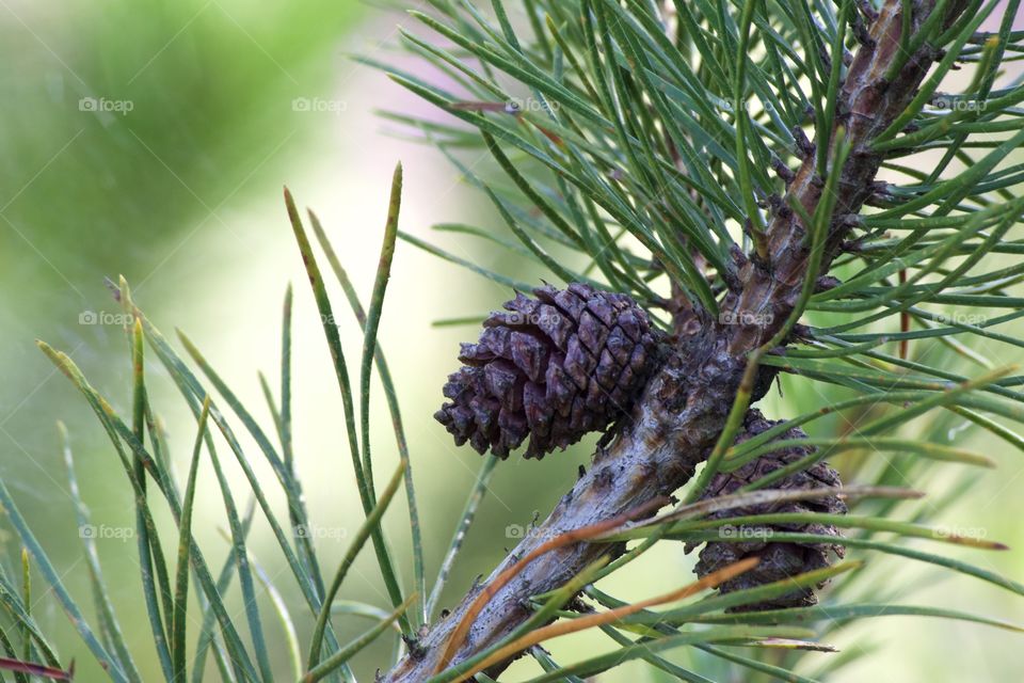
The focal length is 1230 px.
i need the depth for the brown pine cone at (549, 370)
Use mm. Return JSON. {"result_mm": 213}
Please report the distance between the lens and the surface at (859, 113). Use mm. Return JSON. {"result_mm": 208}
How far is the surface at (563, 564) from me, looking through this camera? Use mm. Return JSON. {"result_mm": 206}
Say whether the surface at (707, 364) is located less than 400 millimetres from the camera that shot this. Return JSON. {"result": true}
